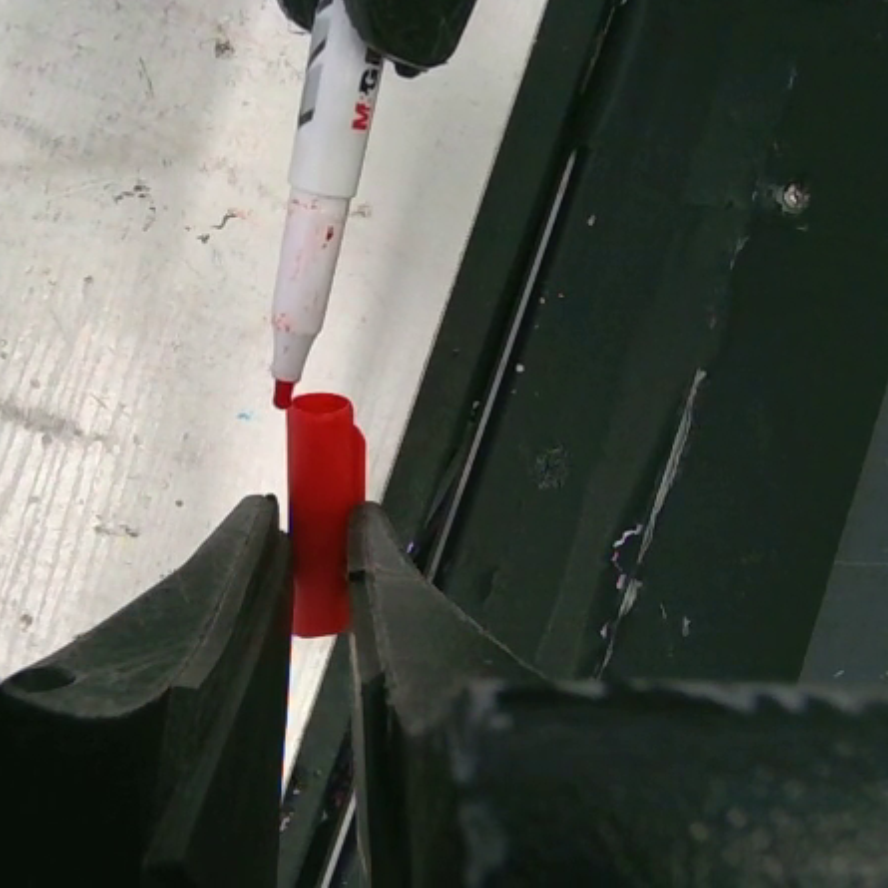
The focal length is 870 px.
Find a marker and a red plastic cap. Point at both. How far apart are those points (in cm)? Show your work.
Marker: pixel (346, 68), depth ≈ 11.1 cm
Red plastic cap: pixel (322, 438), depth ≈ 13.4 cm
Offset across the image ≈ 4.8 cm
Depth offset = 13.4 − 11.1 = 2.3 cm
Total distance = √(offset across the image² + depth offset²) = √(4.8² + 2.3²) = 5.3 cm
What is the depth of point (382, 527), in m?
0.125
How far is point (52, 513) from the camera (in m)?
0.269
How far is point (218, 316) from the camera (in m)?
0.278
